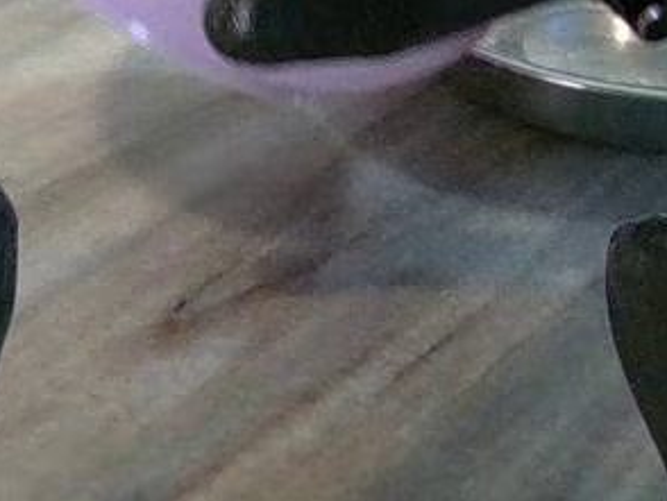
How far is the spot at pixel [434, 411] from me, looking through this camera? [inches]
Its depth is about 7.4 in.
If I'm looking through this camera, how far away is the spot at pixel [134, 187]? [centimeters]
24.6 cm from the camera.
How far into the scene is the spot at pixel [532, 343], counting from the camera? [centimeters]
It's about 20.4 cm away.
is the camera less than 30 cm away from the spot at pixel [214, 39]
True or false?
True.
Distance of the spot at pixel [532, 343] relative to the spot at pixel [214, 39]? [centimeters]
It comes to 9.8 cm.
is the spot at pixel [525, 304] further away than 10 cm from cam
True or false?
True.
